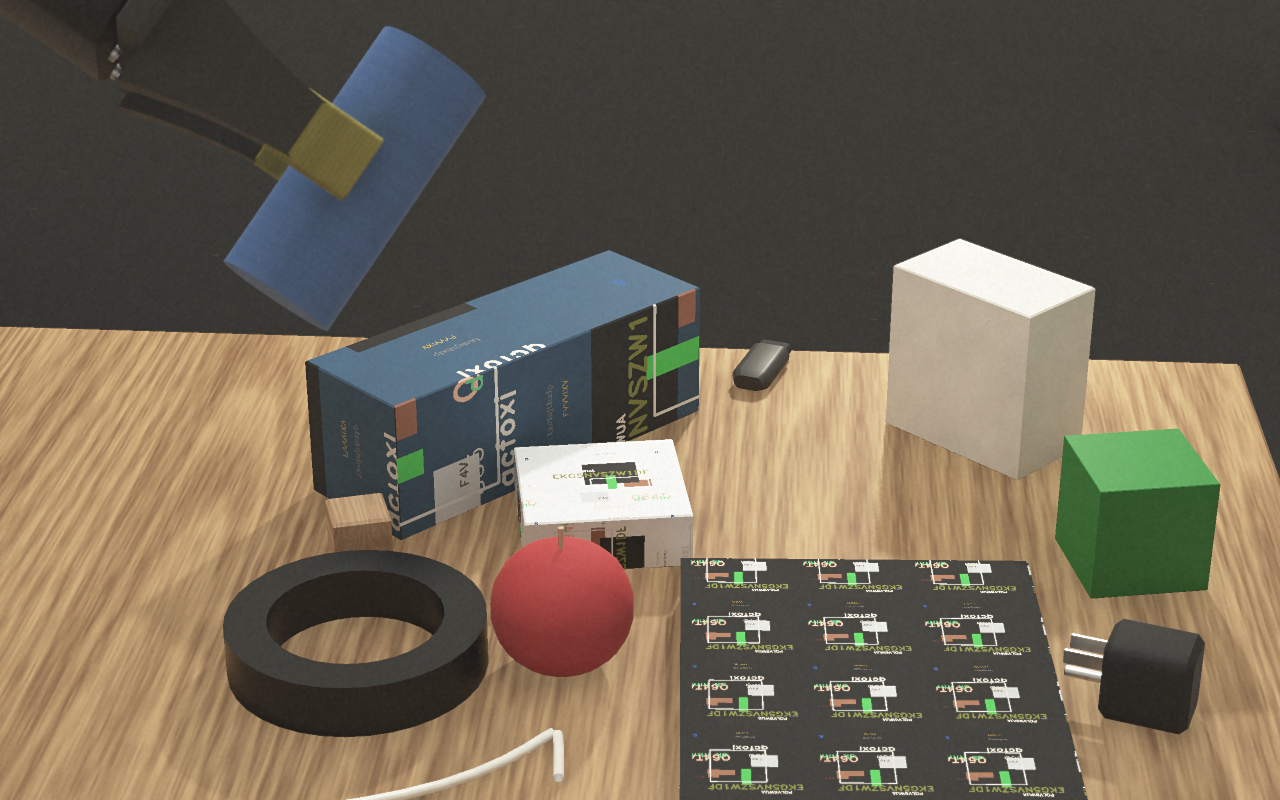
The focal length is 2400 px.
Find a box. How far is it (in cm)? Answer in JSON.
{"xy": [502, 386], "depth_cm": 114.8}
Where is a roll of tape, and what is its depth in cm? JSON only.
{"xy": [356, 686], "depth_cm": 98.0}
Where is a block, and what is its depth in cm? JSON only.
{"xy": [1136, 513], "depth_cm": 107.1}
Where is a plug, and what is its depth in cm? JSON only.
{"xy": [761, 365], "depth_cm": 128.2}
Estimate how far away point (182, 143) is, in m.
4.206
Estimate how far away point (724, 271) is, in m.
3.702
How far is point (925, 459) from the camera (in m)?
1.209
